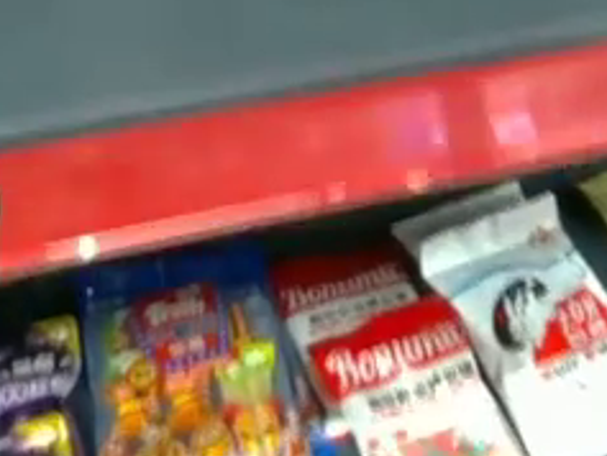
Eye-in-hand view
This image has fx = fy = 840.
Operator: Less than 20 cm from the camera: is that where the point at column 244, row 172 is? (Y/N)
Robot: N
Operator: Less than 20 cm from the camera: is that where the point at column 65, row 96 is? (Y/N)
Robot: N
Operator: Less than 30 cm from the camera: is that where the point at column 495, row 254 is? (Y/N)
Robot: N
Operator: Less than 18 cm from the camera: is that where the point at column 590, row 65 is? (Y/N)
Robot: N
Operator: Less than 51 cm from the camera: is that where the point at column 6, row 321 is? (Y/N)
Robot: N
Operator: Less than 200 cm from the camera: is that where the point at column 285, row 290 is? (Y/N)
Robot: Y
